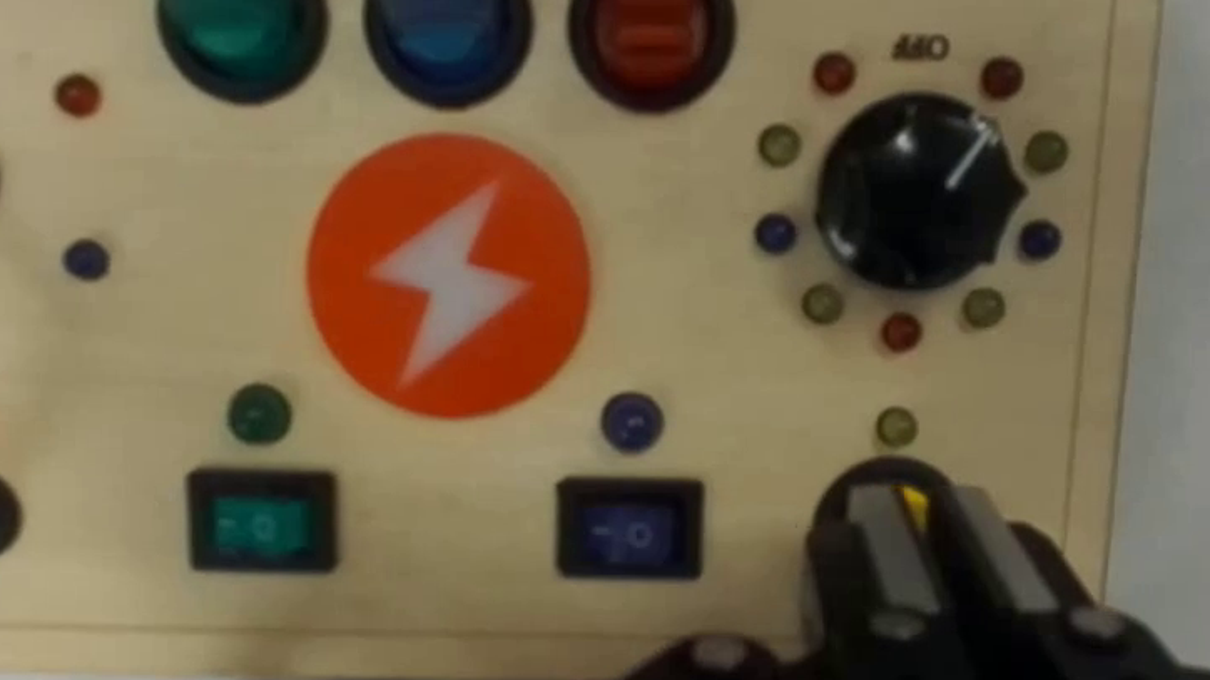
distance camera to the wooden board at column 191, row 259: 17.2 cm
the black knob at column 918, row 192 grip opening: 2.6 cm
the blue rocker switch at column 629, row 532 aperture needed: 2.1 cm
